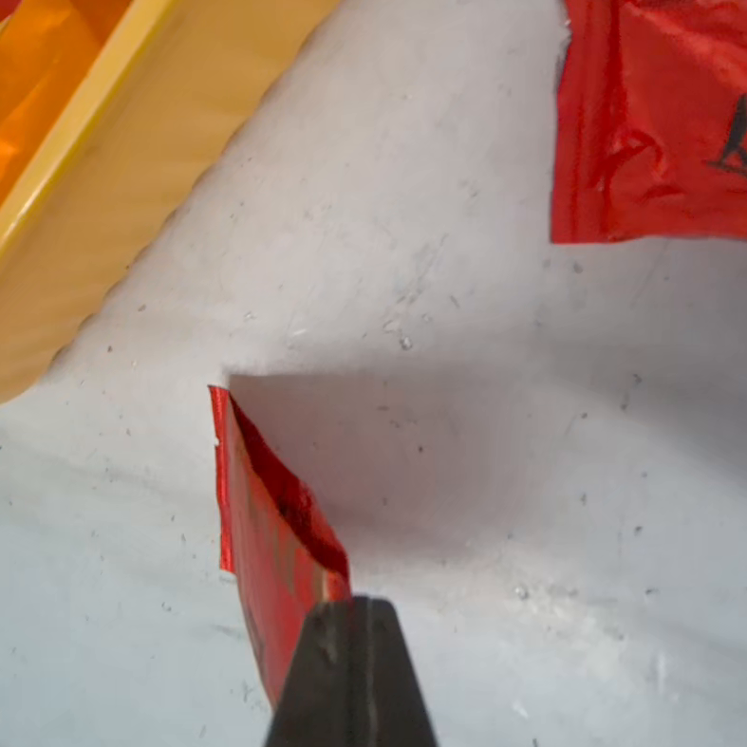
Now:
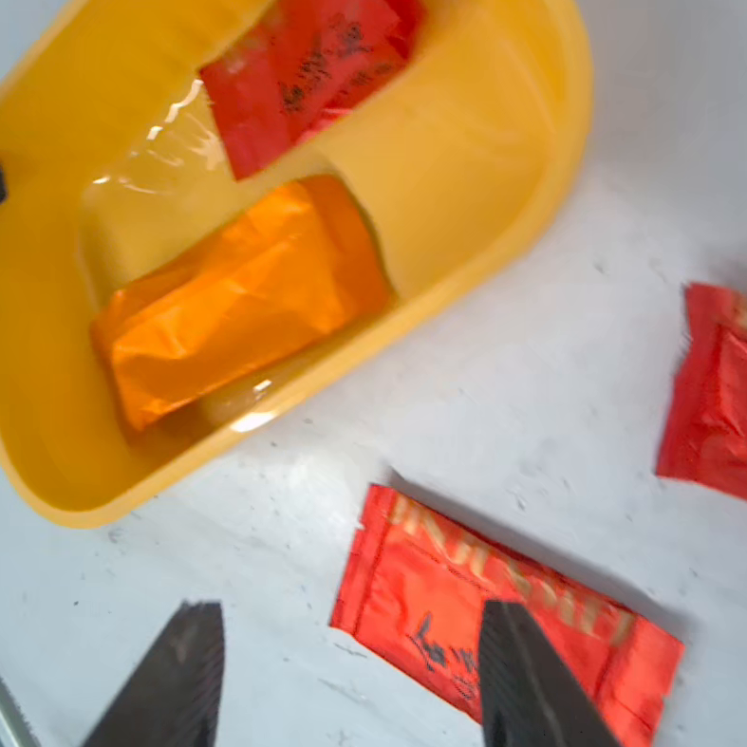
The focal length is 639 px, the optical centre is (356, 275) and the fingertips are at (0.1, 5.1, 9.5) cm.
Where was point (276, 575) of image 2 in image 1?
[142, 510]
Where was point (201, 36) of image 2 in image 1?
out of view
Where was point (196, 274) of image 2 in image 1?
out of view
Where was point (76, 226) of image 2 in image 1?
out of view
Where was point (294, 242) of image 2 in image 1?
[58, 66]
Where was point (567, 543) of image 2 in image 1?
[466, 381]
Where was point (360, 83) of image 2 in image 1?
out of view
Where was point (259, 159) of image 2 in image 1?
out of view
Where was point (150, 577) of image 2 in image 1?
[12, 546]
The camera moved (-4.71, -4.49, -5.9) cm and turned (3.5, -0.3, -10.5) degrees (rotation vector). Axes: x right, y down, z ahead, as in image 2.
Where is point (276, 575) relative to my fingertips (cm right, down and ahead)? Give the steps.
Same point in image 1: (142, 510)
Lens distortion: small
Corrected for the turn = (142, 510) rotated by (-3.5, 0.3, 10.5) degrees = (97, 511)
Parallax in x = 97 − 276 = -179 px
Pixels from centre = 97 − 356 = -259 px
Depth = (focal length × move right − pixels from centre × move ahead) / parallax = (639 × (-4.71) − (-259) × (-5.9)) / (-179) = (-3009.69 − 1528.1) / (-179) = -4537.79 / (-179) = 25.4 cm
Right of the camera ≈ -3.2 cm
Down from the camera ≈ 11.1 cm
Offset = (right, down, depth) − fingertips = (-3.2, 11.1, 25.4) − (0.1, 5.1, 9.5) = (-3.3, 6.0, 15.9) cm
Between the fingers? no
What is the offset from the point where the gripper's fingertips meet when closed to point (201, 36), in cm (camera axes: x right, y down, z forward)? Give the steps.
Same point in image 1: out of view, so can't triangulate
Depth ≈ 26.5 cm
Right of the camera ≈ -6.4 cm
Down from the camera ≈ -9.3 cm
Offset = (right, down, depth) − fingertips = (-6.4, -9.3, 26.5) − (0.1, 5.1, 9.5) = (-6.5, -14.4, 17.0) cm
Between the fingers? no
